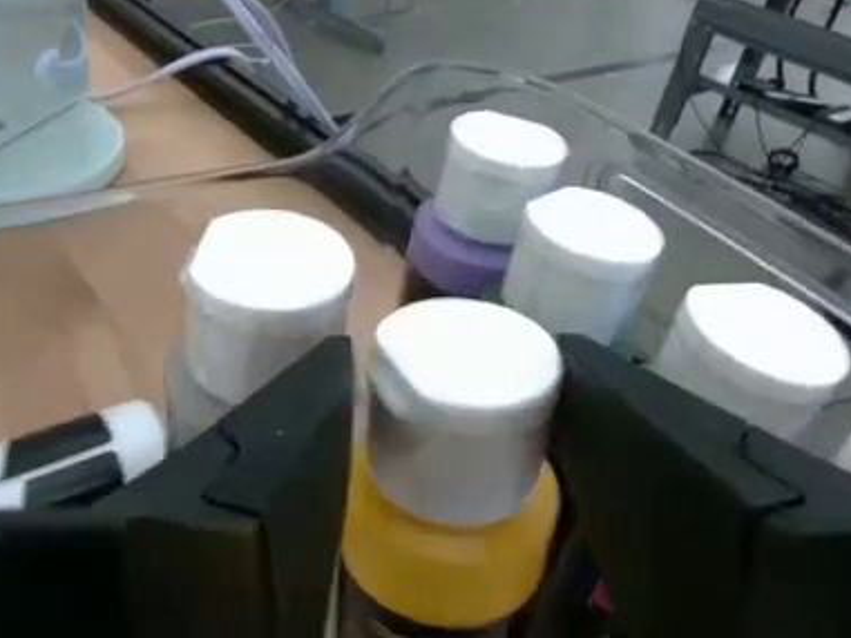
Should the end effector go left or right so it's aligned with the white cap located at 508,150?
right

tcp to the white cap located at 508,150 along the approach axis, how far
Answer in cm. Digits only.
6.3

